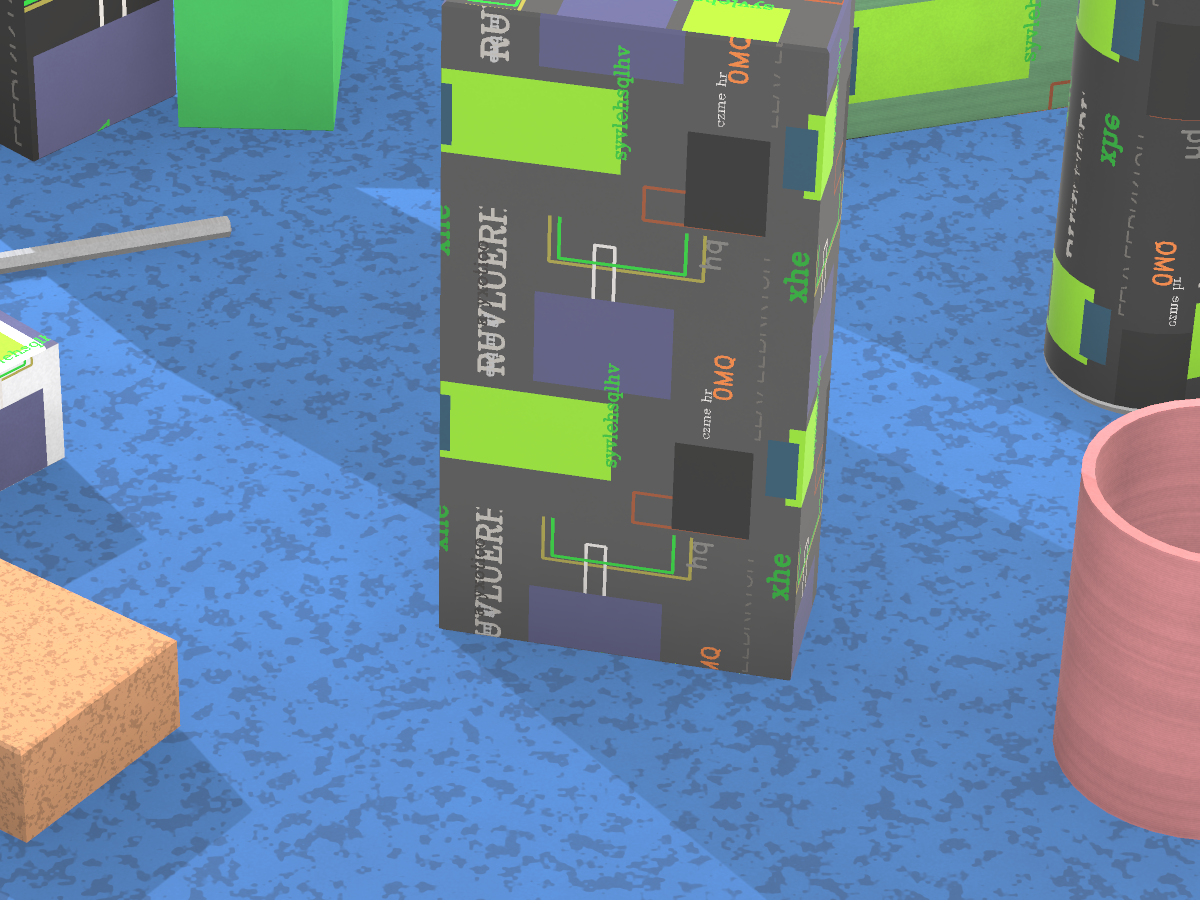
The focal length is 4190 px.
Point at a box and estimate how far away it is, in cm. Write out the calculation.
Location: (639, 321)
Edge pixels: (440, 338), (832, 340)
Size in pixels = sqrt((832 - 440)^2 + (340 - 338)^2) = 392 px
Physical size: about 9.1 cm
Distance from the camera = focal length * physical size / size in pixels = 4190 * 9.1 / 392 = 97.3 cm
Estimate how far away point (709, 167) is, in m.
0.928
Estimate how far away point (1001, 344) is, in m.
1.129
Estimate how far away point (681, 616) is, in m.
0.997
